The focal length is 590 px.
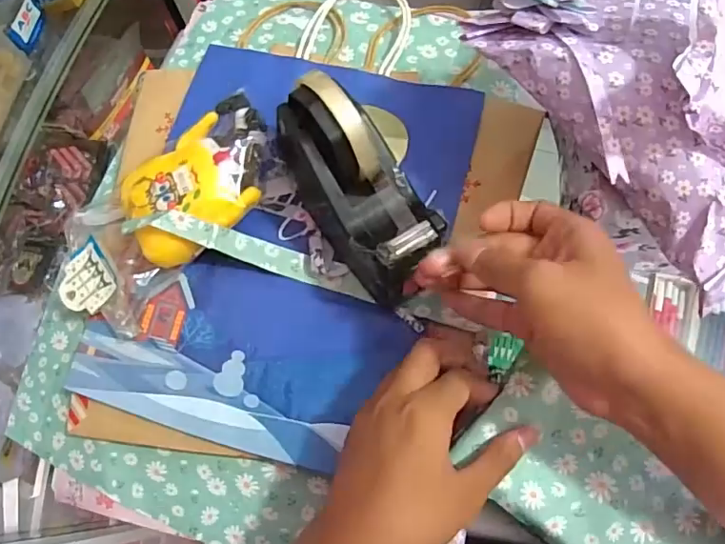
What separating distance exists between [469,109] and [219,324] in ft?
0.869

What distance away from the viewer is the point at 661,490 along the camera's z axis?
311 millimetres

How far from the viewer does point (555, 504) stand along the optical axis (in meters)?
0.321

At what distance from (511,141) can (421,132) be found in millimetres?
73

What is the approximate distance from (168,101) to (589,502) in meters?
0.467

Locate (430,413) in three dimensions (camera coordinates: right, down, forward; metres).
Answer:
(0.036, 0.076, 0.307)

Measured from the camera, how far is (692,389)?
23.9cm

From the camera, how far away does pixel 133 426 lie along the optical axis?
16.01 inches

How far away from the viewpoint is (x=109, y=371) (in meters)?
0.411

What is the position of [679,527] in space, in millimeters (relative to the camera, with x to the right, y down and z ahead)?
(199, 157, 303)

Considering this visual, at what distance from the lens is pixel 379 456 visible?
29.9 centimetres

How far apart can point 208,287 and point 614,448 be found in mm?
313

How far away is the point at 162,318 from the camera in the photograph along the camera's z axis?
1.419ft

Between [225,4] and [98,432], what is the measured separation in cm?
42.1

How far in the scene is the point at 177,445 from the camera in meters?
0.406

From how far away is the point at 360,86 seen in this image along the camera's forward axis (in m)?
0.479

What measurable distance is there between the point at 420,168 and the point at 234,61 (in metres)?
0.197

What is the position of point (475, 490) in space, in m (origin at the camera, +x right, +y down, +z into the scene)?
(0.063, 0.122, 0.308)
